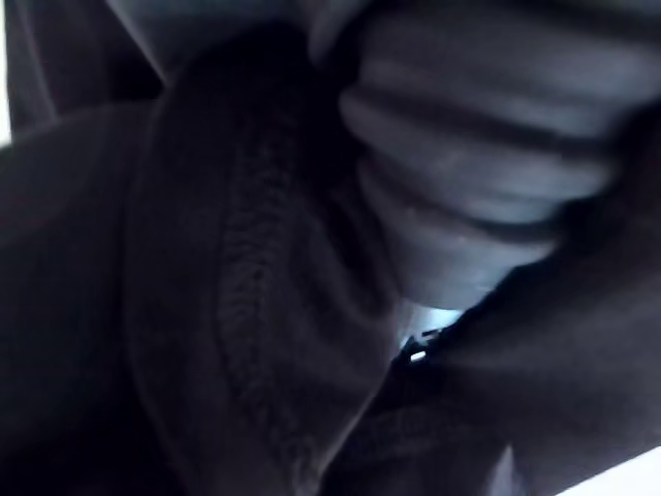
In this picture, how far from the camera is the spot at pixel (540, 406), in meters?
0.082 meters
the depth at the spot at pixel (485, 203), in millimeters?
60 millimeters
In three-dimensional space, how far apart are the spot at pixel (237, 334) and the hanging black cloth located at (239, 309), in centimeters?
0.4 centimeters
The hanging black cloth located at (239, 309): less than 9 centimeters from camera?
Yes
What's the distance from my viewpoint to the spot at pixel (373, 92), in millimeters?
56 millimeters
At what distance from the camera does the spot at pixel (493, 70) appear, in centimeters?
5.2 centimeters
